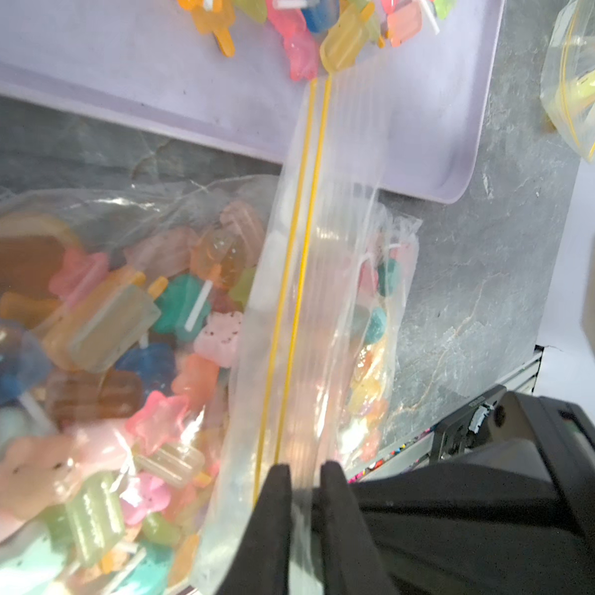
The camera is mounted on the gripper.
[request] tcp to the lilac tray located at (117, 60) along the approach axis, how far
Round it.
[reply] around 6 centimetres
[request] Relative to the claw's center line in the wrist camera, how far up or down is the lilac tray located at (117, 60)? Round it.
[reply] 10 centimetres up
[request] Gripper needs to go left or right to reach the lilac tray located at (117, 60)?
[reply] left
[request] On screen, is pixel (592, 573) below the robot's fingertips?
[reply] yes
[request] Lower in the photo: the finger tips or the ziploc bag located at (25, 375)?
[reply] the finger tips
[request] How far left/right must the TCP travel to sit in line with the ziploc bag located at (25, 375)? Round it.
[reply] 7 centimetres left
